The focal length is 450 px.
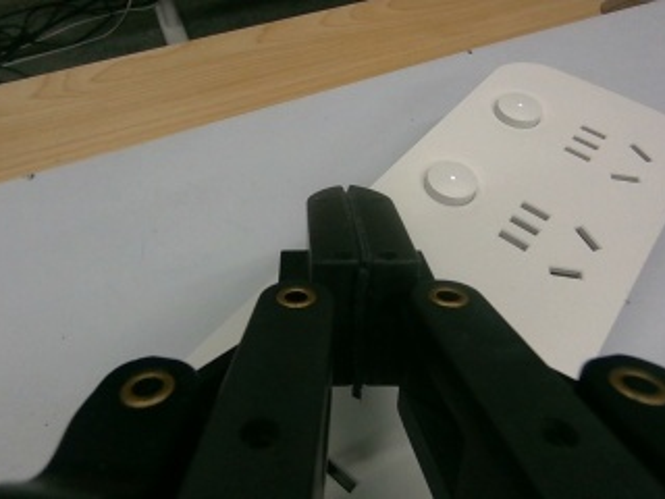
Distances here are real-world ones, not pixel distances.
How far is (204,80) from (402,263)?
0.196m

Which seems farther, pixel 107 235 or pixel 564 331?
pixel 107 235

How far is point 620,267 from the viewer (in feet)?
0.372

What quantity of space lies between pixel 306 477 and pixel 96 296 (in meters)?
0.116

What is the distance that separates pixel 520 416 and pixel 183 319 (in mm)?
105

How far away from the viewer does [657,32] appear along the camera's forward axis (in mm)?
246

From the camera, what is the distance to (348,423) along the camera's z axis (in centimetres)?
8.5

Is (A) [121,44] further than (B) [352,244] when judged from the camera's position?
Yes

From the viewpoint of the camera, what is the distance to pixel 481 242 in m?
0.116

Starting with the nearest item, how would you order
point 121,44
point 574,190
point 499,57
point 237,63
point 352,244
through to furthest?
point 352,244 < point 574,190 < point 499,57 < point 237,63 < point 121,44

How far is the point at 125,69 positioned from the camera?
0.777 ft

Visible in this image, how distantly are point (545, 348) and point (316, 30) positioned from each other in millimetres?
235

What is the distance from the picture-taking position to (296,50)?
0.255 meters

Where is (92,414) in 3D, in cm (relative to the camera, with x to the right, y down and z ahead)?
(-3.0, 2.1, 5.5)

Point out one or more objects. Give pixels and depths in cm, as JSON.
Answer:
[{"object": "power strip", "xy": [551, 219], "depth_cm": 12.1}]

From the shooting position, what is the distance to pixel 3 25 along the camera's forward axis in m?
1.399

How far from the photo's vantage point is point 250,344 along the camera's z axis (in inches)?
2.54

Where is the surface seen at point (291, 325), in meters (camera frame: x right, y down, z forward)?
(-0.006, 0.012, 0.069)
